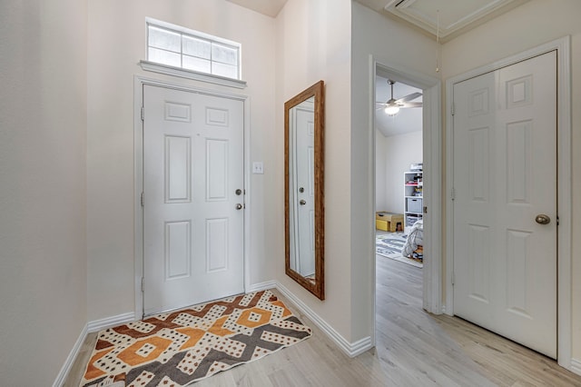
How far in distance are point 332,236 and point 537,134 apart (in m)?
1.55

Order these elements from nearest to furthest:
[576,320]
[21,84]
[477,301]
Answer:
[21,84] → [576,320] → [477,301]

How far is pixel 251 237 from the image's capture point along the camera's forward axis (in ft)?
8.41

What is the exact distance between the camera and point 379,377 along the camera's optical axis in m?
1.46

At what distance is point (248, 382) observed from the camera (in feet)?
4.69

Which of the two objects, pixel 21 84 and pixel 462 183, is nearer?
pixel 21 84

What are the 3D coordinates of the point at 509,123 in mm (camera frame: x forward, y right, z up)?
(1766, 1602, 514)

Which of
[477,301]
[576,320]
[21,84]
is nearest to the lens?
[21,84]

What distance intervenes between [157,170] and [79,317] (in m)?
1.21

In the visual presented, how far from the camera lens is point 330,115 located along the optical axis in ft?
6.01

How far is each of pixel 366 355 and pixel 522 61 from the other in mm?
2317

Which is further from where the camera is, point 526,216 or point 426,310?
point 426,310

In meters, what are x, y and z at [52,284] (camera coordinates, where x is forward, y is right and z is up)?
(1.33, -1.31, -0.50)

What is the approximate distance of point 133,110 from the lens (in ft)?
6.71

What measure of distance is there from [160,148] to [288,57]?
1511 mm

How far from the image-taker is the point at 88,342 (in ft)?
5.85

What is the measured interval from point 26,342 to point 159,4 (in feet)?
8.42

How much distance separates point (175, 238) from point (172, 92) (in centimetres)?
133

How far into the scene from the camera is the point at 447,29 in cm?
197

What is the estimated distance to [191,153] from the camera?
2.27 meters

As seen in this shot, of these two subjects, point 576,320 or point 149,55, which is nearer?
point 576,320

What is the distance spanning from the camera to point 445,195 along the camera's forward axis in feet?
7.07

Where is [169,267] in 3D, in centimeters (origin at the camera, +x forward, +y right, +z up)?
(220, -110, -67)
